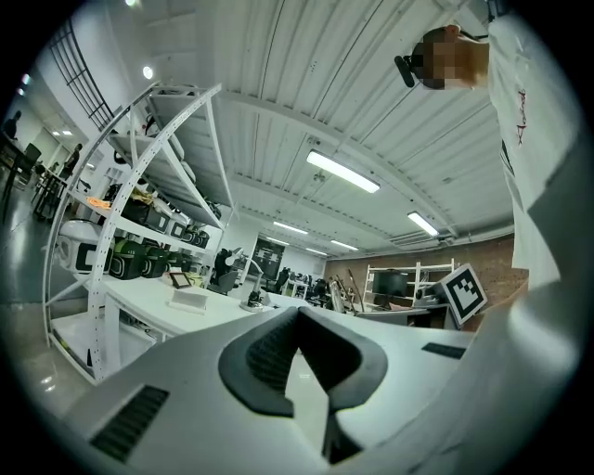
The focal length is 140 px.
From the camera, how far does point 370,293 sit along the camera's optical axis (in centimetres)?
428.3

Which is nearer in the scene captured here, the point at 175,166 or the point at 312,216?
the point at 175,166

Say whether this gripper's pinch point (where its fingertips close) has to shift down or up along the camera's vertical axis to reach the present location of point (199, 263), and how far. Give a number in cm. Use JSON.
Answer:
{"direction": "down", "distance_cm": 33.8}

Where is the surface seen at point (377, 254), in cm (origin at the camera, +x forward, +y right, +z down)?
(457.0, 291.6, 67.8)

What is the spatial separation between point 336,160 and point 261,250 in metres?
3.74

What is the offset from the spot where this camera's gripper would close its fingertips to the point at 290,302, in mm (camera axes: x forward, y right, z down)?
(1611, -70, 826)

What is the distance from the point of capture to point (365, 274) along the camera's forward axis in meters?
4.63

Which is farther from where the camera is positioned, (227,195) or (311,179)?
(311,179)

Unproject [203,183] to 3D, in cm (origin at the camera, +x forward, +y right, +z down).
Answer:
(162.5, -124.0, -71.1)

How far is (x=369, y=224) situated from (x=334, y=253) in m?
1.77

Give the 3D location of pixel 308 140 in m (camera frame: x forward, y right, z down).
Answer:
(1.842, 0.191, -1.420)

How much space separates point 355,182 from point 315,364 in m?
2.20

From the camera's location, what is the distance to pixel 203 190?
1840mm

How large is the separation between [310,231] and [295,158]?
9.390ft

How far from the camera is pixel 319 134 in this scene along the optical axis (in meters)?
1.48

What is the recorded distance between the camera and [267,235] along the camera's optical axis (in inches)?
186.29

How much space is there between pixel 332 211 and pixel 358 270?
269.6 centimetres

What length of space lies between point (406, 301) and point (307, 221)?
12.822 feet

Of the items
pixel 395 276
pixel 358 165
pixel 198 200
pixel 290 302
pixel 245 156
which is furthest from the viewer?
pixel 395 276

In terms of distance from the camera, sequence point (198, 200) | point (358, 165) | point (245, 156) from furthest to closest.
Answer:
point (245, 156)
point (358, 165)
point (198, 200)

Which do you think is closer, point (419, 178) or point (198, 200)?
point (198, 200)

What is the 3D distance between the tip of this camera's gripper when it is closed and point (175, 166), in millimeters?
969

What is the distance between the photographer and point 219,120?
163.6 cm

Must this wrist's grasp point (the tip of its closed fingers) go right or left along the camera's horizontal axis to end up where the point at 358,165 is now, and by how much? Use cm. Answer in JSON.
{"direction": "right", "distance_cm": 100.3}

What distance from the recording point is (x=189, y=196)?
3.522 feet

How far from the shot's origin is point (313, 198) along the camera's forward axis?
3.29 metres

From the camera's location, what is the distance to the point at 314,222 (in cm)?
457.6
